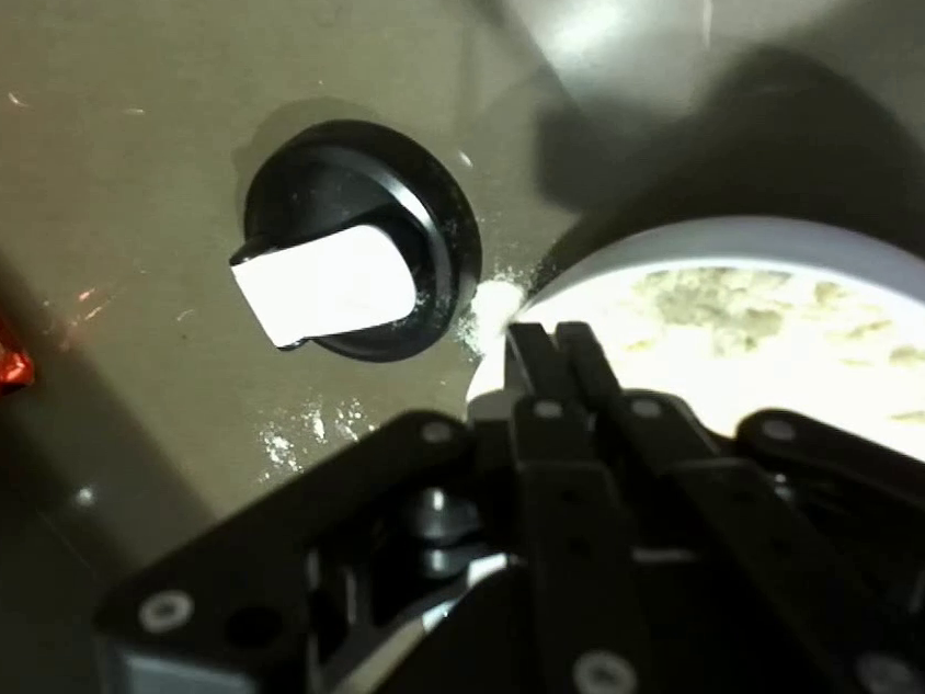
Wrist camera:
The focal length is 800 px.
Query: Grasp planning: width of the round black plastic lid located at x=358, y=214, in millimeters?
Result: I'd put it at 92 millimeters.
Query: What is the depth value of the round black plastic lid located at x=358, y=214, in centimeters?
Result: Maybe 27.7 centimeters.
